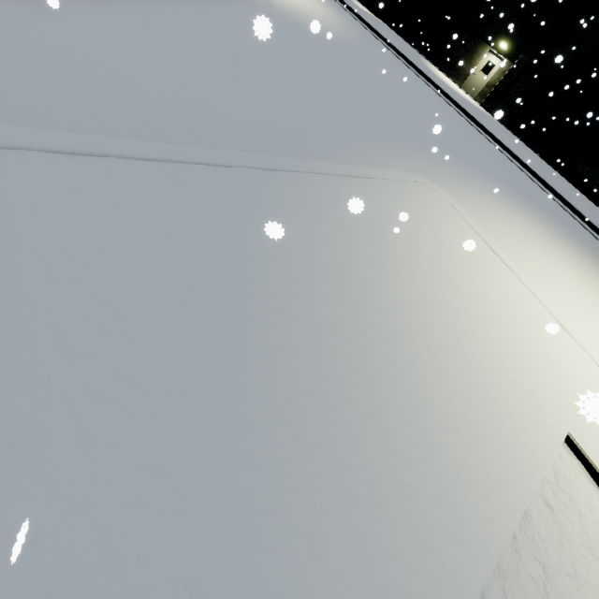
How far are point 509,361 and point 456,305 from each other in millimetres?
1047

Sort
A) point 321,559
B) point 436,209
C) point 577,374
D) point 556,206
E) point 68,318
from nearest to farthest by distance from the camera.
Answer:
point 321,559 → point 68,318 → point 577,374 → point 436,209 → point 556,206

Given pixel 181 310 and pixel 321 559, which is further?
pixel 181 310

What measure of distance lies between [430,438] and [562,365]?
3577 mm

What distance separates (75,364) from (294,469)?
1706 millimetres

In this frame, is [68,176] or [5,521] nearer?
[5,521]

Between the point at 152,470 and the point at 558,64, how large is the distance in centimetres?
2779

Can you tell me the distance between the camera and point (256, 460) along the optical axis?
2.16m

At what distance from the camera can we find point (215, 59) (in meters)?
6.58

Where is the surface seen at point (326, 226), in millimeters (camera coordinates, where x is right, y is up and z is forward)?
(376, 1023, 4223)

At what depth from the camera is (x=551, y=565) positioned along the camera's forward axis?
2.87 meters

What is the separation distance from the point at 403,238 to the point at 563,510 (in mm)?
3962

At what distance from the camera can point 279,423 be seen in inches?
93.7

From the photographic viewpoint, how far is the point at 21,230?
238cm

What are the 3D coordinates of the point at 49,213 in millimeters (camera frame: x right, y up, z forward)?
(-2136, 730, 2555)

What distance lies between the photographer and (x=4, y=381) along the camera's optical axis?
1817 millimetres

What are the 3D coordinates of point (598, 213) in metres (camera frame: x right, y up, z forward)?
(15.73, 4.51, 15.76)

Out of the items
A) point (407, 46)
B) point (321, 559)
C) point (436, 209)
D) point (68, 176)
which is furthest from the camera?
point (407, 46)

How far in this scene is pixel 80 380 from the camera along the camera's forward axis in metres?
1.98

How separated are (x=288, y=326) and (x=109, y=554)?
197cm

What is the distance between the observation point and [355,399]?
2820 mm

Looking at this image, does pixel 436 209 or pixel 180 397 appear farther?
pixel 436 209

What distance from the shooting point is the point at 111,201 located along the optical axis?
9.53 ft
